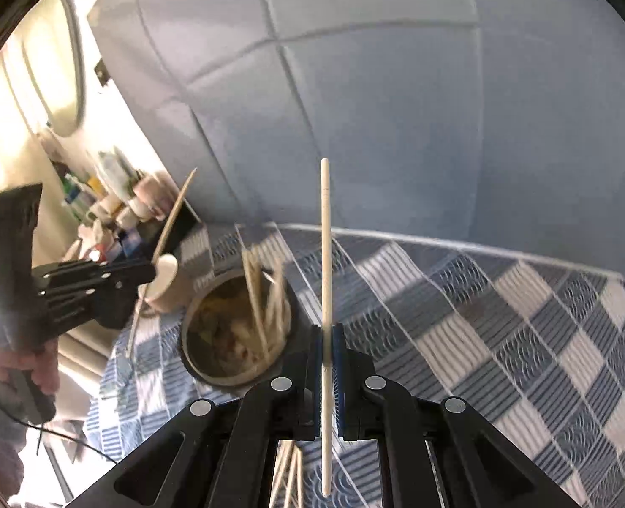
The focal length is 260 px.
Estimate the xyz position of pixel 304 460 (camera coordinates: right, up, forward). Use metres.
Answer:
(-0.011, -0.236, 0.229)

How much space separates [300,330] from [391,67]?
0.849 ft

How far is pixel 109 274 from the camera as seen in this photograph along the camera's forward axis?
0.16m

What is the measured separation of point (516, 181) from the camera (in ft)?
0.75

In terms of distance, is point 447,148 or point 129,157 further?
point 129,157

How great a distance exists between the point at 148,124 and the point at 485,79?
55.0 centimetres

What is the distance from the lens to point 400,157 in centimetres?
28.6

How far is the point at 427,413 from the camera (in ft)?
0.20

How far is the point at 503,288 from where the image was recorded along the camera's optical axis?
293 millimetres

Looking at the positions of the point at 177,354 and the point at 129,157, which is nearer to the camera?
the point at 177,354

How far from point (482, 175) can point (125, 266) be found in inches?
14.98

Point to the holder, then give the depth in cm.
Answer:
[237,326], 23.6 cm

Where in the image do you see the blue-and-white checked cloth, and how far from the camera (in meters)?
(490, 326), 0.269 meters

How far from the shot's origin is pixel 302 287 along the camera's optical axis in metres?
0.39

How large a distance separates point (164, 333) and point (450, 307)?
472mm

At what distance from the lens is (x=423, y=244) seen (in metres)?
0.38

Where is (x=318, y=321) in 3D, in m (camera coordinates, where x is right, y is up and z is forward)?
(0.008, -0.092, 0.348)

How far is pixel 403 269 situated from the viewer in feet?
1.20

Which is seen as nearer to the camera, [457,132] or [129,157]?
[457,132]
